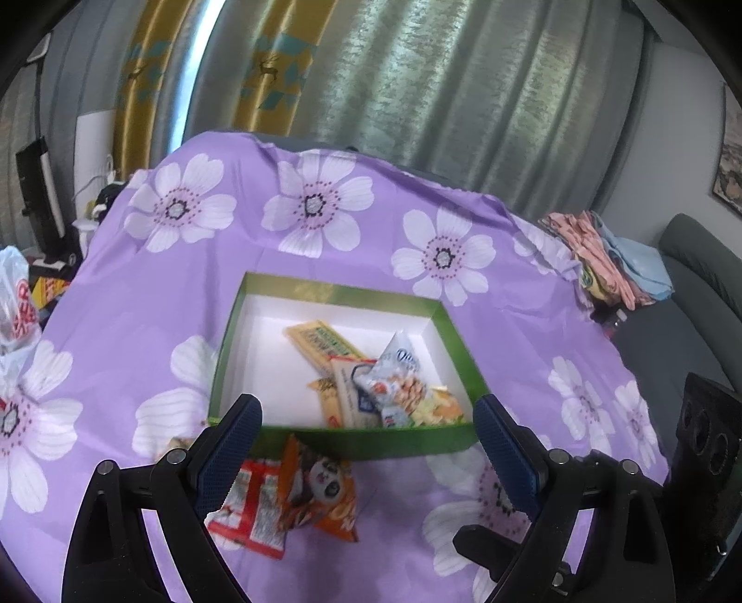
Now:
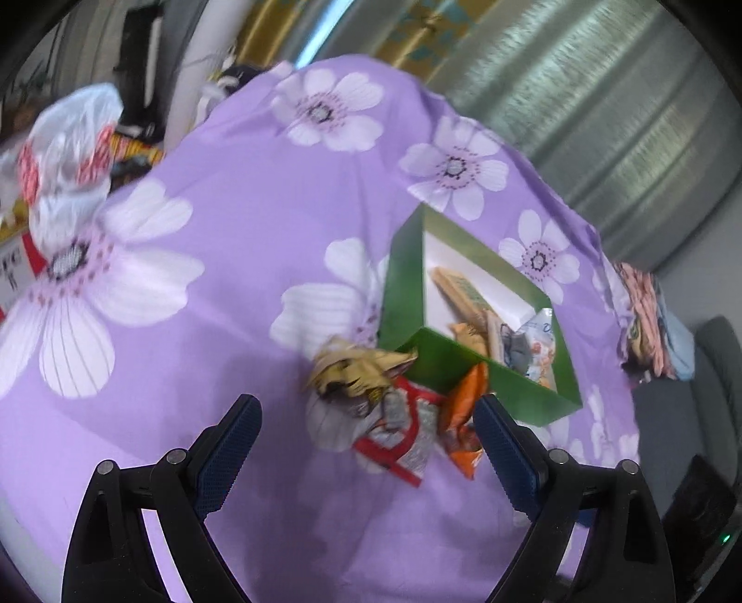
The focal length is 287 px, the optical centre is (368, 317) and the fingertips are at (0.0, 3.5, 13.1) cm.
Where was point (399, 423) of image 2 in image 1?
[235, 504]
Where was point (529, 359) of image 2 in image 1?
[379, 402]
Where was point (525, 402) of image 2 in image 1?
[394, 450]
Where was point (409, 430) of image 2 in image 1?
[244, 510]
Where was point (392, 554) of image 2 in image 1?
out of view
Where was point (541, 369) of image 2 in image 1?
[405, 406]
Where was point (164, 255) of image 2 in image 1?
[59, 403]
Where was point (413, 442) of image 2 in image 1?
[254, 520]
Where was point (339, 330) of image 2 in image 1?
[182, 430]
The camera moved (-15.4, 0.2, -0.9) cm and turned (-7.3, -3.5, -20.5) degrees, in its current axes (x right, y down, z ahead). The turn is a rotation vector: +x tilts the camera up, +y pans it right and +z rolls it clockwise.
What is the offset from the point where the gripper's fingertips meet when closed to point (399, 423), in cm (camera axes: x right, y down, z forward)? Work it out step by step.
Match in image 1: (235, 504)
Lens distortion: too large to triangulate
Depth ≈ 20.4 cm
Right of the camera ≈ 2.3 cm
Down from the camera ≈ 8.0 cm
Offset = (right, down, depth) - fingertips = (2.3, 8.0, 20.4) - (0.0, 3.5, 13.1) = (2.3, 4.5, 7.3) cm
If I closed now, would that point be between the fingertips? no
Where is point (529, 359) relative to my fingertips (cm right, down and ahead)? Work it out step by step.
Match in image 1: (379, 402)
Lens distortion: too large to triangulate
Depth ≈ 24.4 cm
Right of the camera ≈ 15.6 cm
Down from the camera ≈ 4.1 cm
Offset = (right, down, depth) - fingertips = (15.6, 4.1, 24.4) - (0.0, 3.5, 13.1) = (15.6, 0.6, 11.3) cm
If I closed now, would that point be between the fingertips? no
